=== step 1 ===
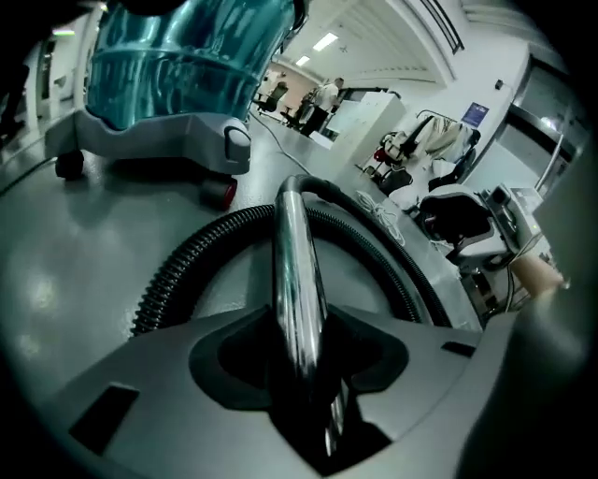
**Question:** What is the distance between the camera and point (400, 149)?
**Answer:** The estimated depth of point (400, 149) from the camera is 1.573 m.

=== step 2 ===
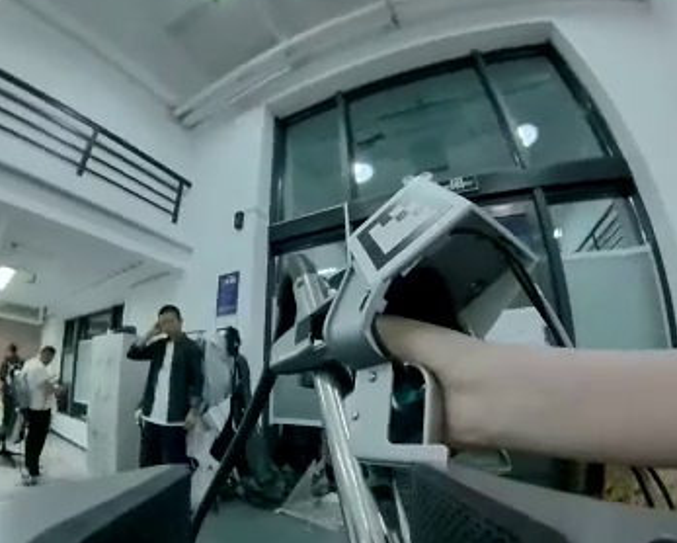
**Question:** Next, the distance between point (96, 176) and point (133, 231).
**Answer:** The distance from point (96, 176) to point (133, 231) is 0.705 m.

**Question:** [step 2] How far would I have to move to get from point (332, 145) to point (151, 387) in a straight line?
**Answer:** From point (332, 145) to point (151, 387) it is 3.117 m.

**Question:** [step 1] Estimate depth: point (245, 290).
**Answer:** Relative to the camera, point (245, 290) sits at a depth of 0.127 m.

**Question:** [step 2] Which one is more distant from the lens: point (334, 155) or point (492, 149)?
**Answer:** Of point (334, 155) and point (492, 149), the more remote from the camera is point (334, 155).

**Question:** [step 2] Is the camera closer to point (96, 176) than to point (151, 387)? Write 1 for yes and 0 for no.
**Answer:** 0

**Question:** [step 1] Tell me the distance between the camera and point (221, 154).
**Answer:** The z-distance from the camera to point (221, 154) is 0.132 m.

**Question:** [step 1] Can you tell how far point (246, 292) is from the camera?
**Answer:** Relative to the camera, point (246, 292) sits at a depth of 0.126 m.

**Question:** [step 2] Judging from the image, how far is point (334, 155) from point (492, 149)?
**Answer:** distance from point (334, 155) to point (492, 149) is roughly 1.659 m

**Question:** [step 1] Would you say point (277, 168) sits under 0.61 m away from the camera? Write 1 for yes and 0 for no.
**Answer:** 1

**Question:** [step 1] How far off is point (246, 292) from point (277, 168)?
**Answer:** The estimated distance from point (246, 292) to point (277, 168) is 0.337 m.

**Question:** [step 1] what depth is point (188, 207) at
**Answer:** The picture puts point (188, 207) at a depth of 0.154 m.

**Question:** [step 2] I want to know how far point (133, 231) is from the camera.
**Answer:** The camera's distance to point (133, 231) comes out to 2.648 m.

